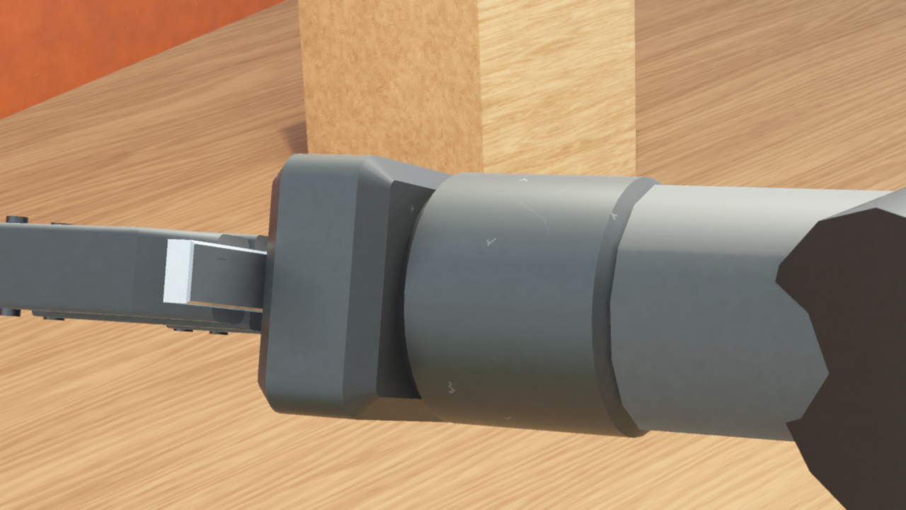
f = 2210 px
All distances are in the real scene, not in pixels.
the spot at column 404, row 323 to the spot at column 139, row 78 dist ... 3.8 metres.
proximity winner the spot at column 215, row 224 vs the spot at column 139, row 78 ... The spot at column 215, row 224.
range the spot at column 39, row 118 to the spot at column 343, row 137 ... 0.8 metres.
the spot at column 343, row 137 depth estimate ... 3.5 metres.
the spot at column 404, row 323 distance to camera ... 0.4 metres.
the spot at column 39, row 118 depth from viewpoint ... 4.0 metres.
viewer distance to the spot at column 369, row 212 ... 0.4 metres.
